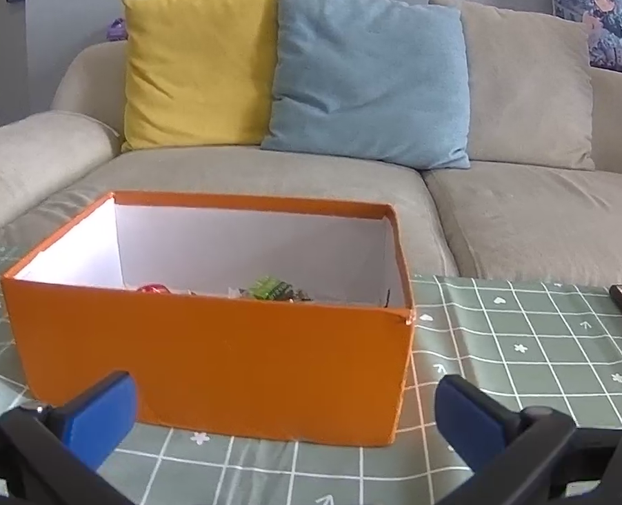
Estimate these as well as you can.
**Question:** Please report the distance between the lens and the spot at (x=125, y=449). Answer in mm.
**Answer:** It's about 341 millimeters away.

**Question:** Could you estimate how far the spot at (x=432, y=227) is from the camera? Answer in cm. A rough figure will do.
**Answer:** 80 centimeters or so.

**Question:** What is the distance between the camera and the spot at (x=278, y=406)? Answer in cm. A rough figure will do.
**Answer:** The depth is 34 centimeters.

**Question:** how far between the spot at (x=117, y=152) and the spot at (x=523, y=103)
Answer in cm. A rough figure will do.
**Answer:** Roughly 100 centimeters.

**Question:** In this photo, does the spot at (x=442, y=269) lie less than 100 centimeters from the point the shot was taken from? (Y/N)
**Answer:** Y.

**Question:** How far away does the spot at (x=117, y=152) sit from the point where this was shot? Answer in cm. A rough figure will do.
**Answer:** It's about 124 centimeters away.

